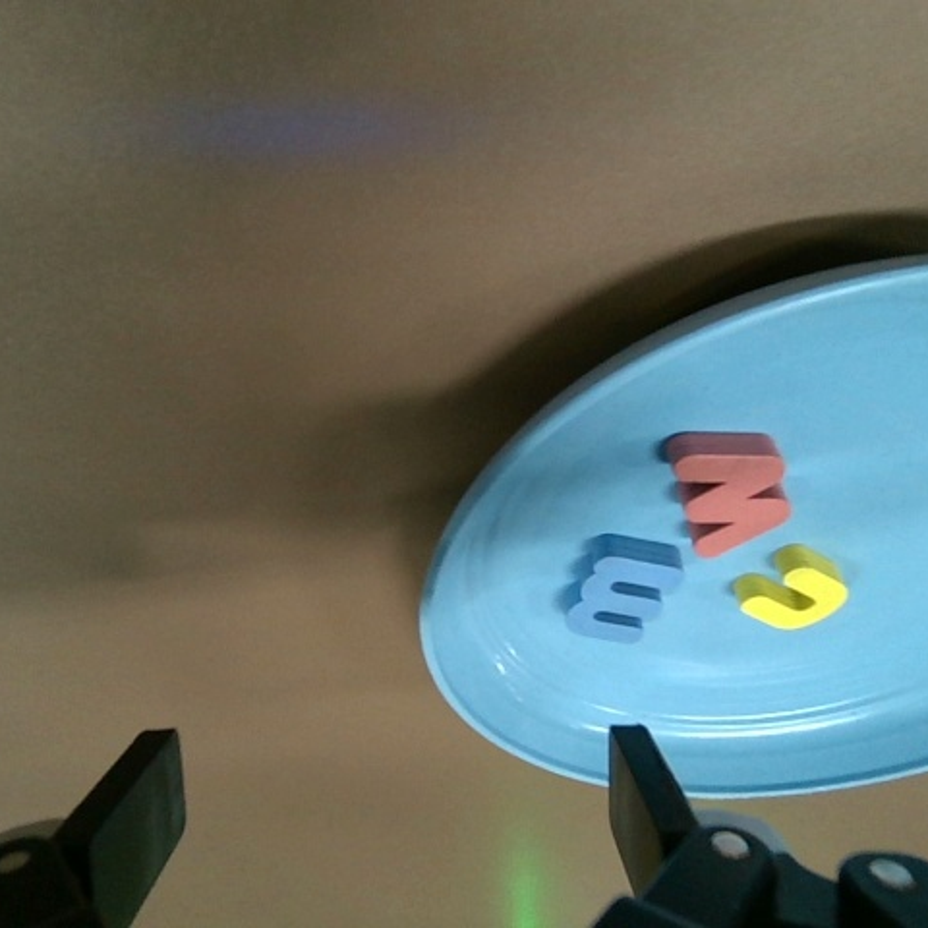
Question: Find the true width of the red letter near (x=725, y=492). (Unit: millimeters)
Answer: 24

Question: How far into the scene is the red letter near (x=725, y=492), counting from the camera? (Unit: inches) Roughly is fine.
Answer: 7

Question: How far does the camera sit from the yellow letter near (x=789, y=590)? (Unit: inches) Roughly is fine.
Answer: 8

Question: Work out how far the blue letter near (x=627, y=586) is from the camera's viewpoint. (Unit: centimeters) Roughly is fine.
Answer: 20

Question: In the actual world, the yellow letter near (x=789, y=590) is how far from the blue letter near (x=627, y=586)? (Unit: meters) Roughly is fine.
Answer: 0.05

